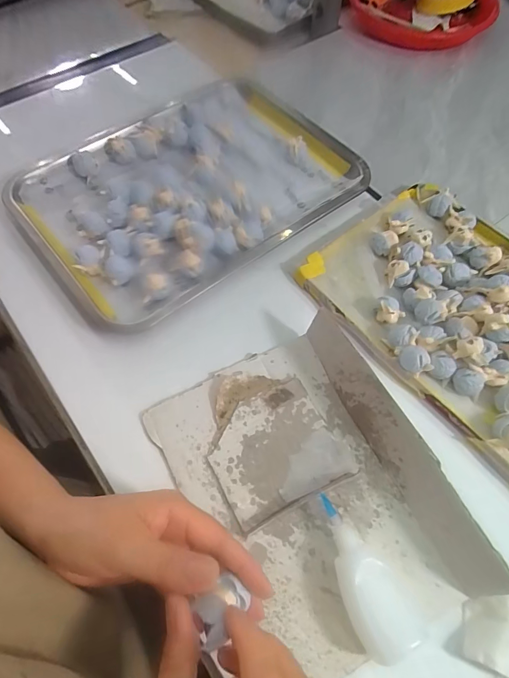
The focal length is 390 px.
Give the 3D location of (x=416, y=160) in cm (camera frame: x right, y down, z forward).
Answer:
(20.2, -22.2, 51.3)

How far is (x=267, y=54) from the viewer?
64.5 centimetres

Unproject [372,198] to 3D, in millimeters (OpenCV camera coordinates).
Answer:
(135, -160, 465)

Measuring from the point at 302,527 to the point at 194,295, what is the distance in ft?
0.73

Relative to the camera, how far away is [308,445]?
1.046 feet

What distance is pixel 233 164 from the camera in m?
0.47

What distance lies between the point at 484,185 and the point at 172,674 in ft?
1.84

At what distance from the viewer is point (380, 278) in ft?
1.37

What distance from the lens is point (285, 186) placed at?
468 mm

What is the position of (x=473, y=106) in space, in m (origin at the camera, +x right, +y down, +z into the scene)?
(0.305, -0.322, 0.577)

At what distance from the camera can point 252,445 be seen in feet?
1.04

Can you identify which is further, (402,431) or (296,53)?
(296,53)

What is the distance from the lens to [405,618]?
0.24 metres

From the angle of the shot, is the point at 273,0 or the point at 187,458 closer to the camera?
the point at 187,458

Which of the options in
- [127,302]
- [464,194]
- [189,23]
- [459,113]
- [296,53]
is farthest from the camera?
[189,23]

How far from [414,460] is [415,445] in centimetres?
1.3

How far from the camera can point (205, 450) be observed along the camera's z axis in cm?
31.5

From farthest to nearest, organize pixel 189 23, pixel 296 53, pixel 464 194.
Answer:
pixel 189 23
pixel 296 53
pixel 464 194

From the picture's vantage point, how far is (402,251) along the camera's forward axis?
402 mm

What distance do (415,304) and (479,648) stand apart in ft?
0.88

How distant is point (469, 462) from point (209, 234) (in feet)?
1.03

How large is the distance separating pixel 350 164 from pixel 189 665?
1.613ft
